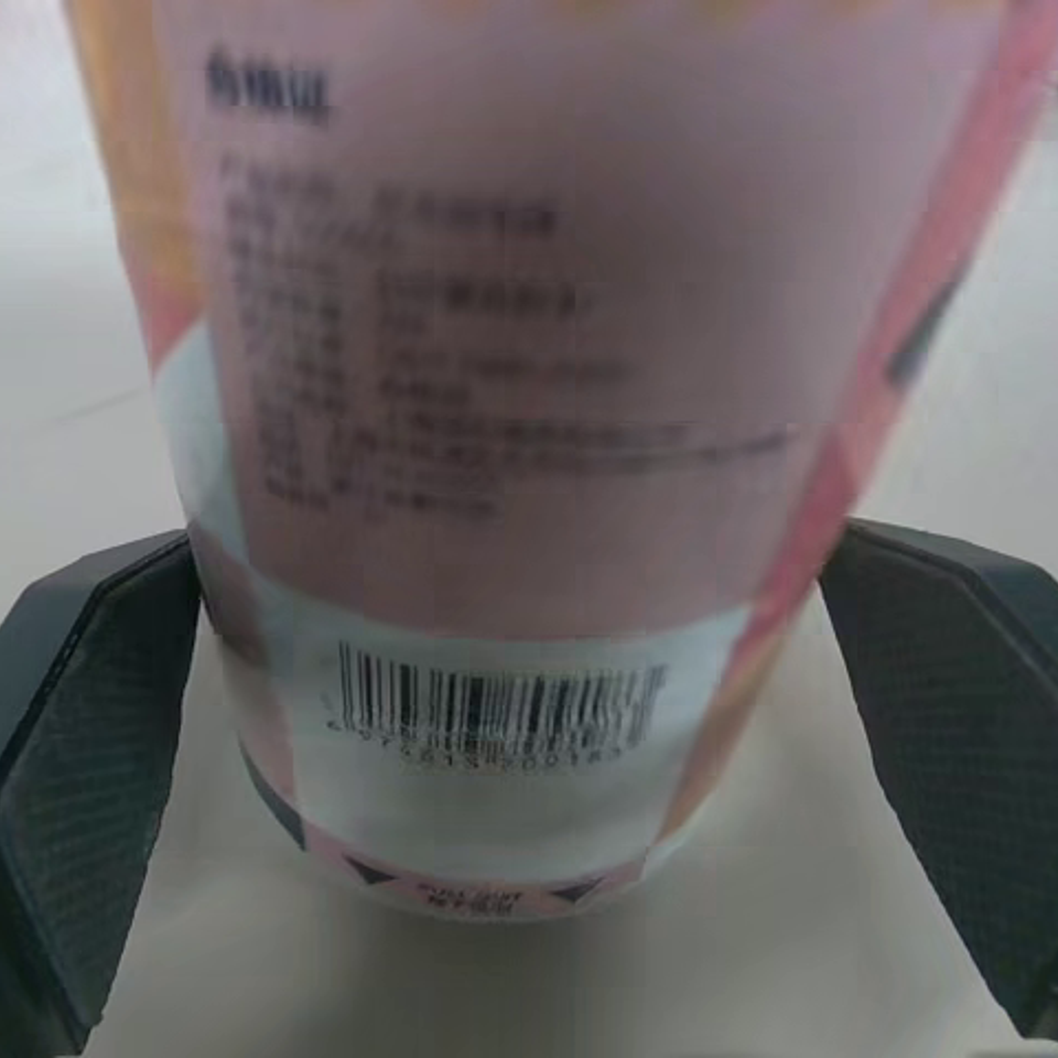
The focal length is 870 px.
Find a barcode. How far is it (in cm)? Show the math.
Pixel: (530, 721)
Endpoints: (339, 701), (649, 723)
Size in pixels = √((649 - 339)² + (723 - 701)²) = 311 px
Actual size ≈ 2.5 cm
Depth = focal length × actual size / size in pixels = 870 × 2.5 / 311 = 7.0 cm
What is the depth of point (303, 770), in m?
0.080
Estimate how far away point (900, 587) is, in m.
0.078
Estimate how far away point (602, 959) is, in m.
0.089
